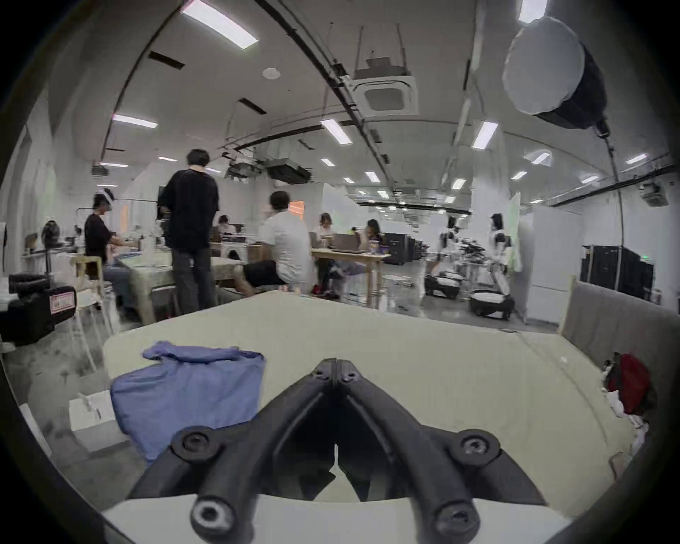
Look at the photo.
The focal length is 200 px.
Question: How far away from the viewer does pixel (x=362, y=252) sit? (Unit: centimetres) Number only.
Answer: 225.9

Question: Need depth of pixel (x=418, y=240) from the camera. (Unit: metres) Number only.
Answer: 7.625

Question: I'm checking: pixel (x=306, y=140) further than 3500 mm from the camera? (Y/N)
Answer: Y

